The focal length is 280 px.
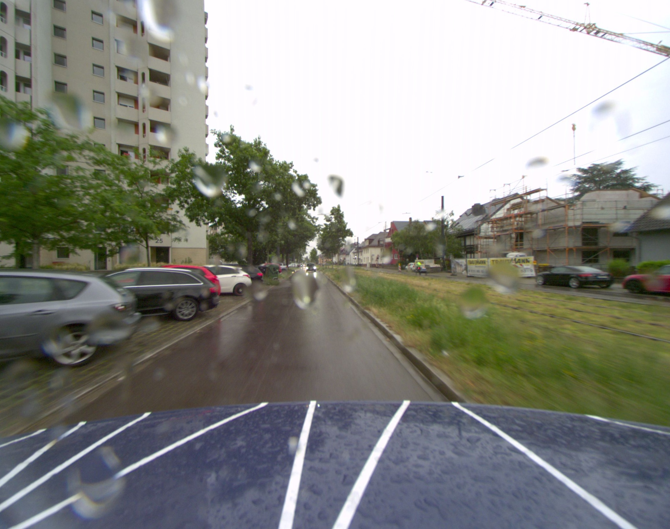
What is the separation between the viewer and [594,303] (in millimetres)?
10951

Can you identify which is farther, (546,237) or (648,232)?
(546,237)

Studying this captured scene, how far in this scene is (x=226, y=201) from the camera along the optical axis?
19129 mm

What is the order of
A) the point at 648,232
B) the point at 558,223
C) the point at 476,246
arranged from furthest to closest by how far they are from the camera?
1. the point at 476,246
2. the point at 558,223
3. the point at 648,232

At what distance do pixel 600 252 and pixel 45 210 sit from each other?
41632 millimetres

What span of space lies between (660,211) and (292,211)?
27160 millimetres

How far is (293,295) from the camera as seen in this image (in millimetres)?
14110

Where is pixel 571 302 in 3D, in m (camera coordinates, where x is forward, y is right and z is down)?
(11.66, 9.16, 1.49)

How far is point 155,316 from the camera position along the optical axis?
6619 millimetres

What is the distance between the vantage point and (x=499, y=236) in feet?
125

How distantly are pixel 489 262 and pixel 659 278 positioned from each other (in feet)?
43.3

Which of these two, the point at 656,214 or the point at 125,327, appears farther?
the point at 656,214

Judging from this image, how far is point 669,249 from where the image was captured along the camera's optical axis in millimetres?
21033

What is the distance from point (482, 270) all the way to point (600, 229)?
12.3 meters

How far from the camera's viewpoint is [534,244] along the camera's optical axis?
32990mm

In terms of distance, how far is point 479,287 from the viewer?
58.0 ft

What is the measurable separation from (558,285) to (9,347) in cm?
2513

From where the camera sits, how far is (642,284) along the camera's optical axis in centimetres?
1404

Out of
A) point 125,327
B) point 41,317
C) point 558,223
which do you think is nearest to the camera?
point 41,317

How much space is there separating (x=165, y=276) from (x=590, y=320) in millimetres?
11896

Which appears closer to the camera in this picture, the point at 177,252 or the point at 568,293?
the point at 568,293

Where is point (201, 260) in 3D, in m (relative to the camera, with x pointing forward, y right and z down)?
(31.53, -16.03, -0.44)

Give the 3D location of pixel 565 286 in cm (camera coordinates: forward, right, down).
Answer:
(1886, 1448, 140)
